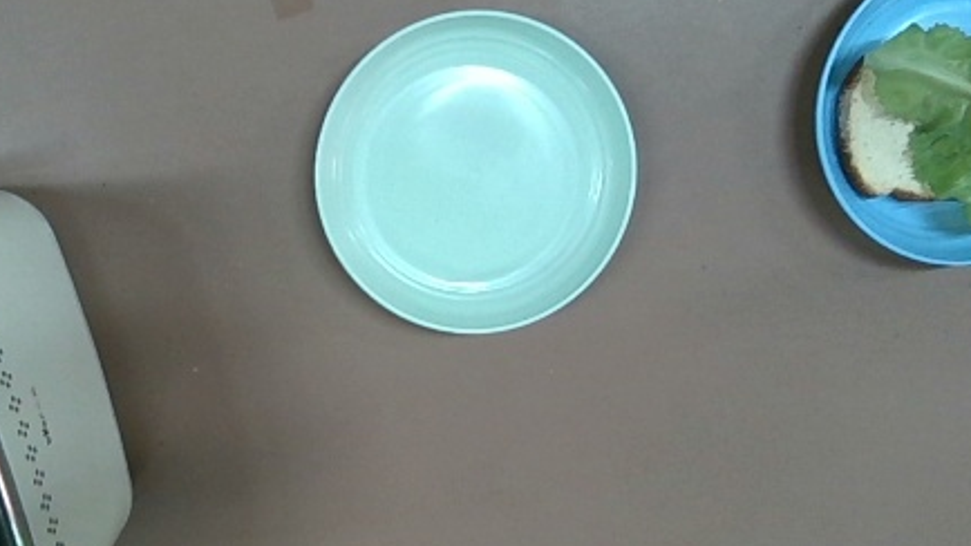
> What's the plate at (x=477, y=159)'s width?
200 mm
> depth of the plate at (x=477, y=159)
550 mm
